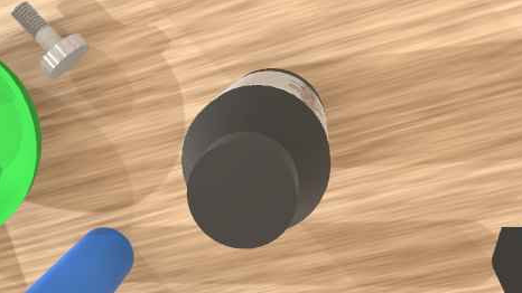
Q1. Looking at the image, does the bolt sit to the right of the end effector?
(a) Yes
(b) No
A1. (b)

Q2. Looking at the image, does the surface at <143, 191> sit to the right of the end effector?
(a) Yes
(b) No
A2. (b)

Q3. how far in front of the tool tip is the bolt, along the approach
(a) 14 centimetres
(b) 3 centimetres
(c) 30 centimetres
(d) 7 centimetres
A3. (a)

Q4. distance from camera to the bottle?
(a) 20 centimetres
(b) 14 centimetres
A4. (b)

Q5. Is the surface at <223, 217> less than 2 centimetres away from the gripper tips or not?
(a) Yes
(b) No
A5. (b)

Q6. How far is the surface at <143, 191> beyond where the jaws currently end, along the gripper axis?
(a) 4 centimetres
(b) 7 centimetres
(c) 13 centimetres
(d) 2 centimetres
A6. (c)

